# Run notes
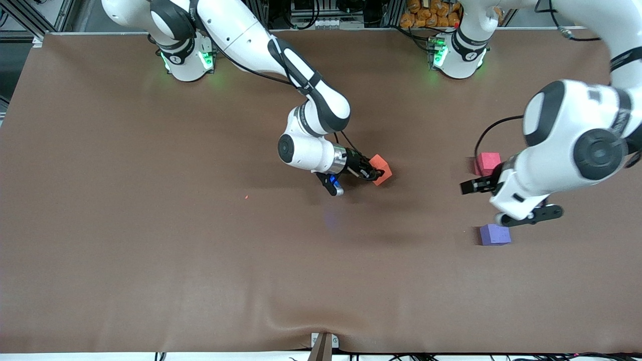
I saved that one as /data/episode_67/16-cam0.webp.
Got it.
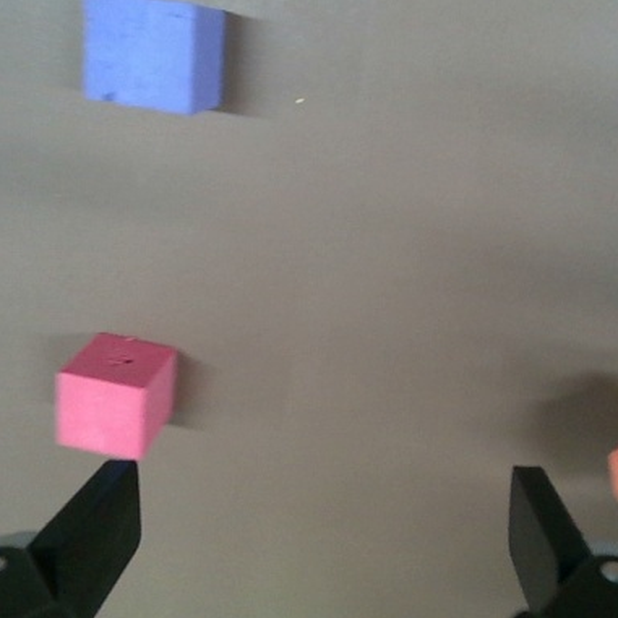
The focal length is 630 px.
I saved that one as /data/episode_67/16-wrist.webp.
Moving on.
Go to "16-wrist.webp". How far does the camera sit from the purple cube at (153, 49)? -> Roughly 13.5 inches.
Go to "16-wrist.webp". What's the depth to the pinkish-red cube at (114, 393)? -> Roughly 16.5 inches.
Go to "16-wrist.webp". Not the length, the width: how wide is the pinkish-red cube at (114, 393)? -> Roughly 3.4 inches.
